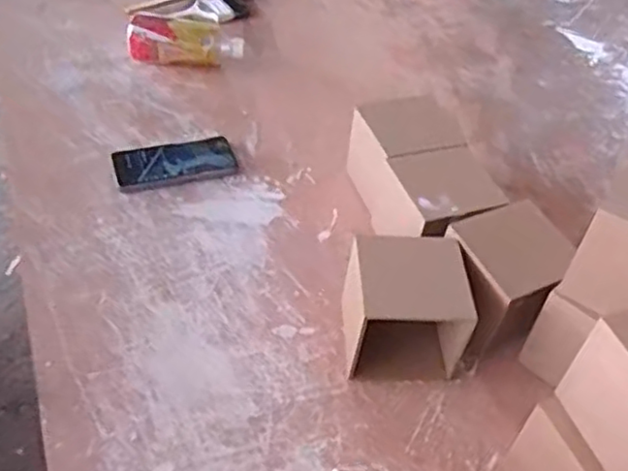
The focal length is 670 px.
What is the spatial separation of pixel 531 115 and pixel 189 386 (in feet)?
2.316

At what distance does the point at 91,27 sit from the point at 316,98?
21.82 inches

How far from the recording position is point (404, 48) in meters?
1.177

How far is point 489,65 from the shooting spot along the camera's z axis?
1.160 meters

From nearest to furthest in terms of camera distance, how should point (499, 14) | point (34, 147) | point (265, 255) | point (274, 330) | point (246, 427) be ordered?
point (246, 427), point (274, 330), point (265, 255), point (34, 147), point (499, 14)

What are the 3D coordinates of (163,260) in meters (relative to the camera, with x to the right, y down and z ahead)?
(-0.181, 0.030, 0.800)

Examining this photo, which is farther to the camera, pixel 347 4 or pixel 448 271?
pixel 347 4

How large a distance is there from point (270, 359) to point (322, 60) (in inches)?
23.59

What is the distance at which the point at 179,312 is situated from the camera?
75.2cm

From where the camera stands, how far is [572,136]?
1.037 m

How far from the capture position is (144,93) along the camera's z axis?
1027 mm

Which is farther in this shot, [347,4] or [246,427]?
[347,4]

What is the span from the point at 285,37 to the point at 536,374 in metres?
0.735

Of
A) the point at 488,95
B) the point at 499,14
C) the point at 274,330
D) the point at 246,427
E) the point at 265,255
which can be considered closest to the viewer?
the point at 246,427

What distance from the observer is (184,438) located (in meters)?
0.644

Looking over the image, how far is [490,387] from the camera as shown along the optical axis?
71.4 cm

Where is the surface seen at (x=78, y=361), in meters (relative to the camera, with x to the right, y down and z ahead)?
(-0.246, 0.132, 0.694)

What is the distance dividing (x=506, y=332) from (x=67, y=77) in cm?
77.1

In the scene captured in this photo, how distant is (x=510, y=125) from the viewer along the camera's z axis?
104.2 centimetres

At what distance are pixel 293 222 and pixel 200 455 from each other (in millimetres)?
331

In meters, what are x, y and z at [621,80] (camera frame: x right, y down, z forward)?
(0.531, -0.267, 1.148)

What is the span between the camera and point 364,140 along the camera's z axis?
33.96 inches

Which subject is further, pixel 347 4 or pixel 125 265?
pixel 347 4
